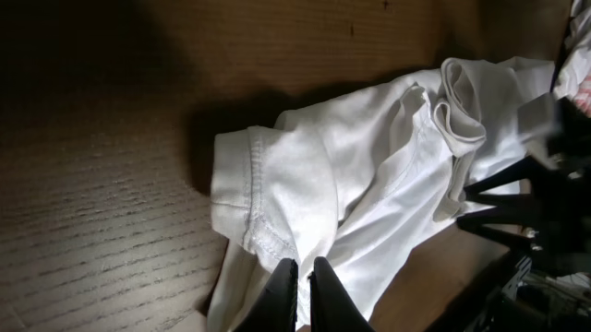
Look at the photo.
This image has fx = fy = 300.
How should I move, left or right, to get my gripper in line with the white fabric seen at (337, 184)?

right

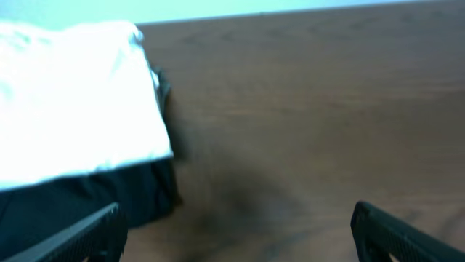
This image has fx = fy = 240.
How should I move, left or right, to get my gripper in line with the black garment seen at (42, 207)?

left

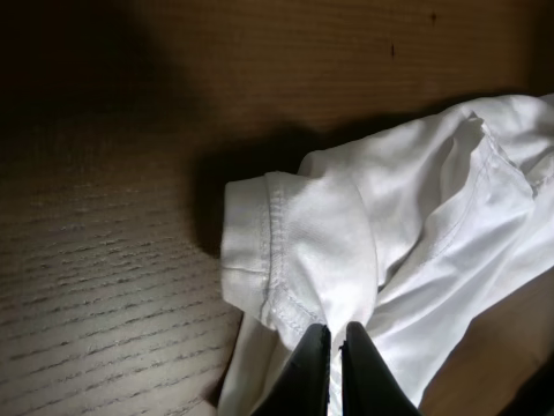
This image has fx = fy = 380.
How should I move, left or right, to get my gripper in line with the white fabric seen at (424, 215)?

right

